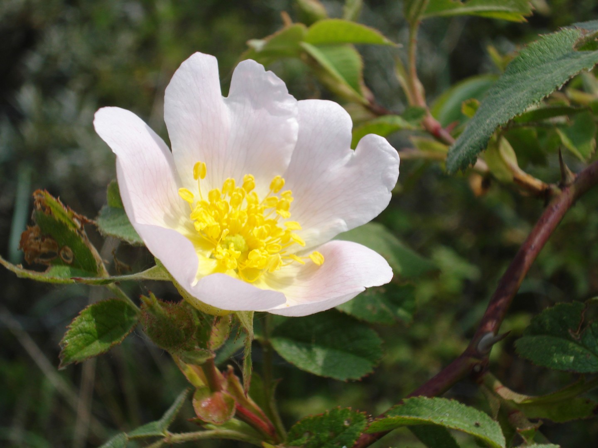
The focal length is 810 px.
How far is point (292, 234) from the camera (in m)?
0.117
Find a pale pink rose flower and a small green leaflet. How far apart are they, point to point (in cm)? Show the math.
Pale pink rose flower: pixel (263, 191), depth ≈ 12.2 cm
Small green leaflet: pixel (329, 344), depth ≈ 11.8 cm
Gap across the image ≈ 2.5 cm
Depth gap = 12.2 − 11.8 = 0.4 cm
Straight-line distance = √(gap across the image² + depth gap²) = √(2.5² + 0.4²) = 2.5 cm
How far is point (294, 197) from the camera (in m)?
0.119
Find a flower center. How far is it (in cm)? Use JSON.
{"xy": [246, 226], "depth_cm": 12.2}
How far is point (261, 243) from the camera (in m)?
0.120
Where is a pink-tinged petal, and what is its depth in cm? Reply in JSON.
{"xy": [209, 284], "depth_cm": 9.2}
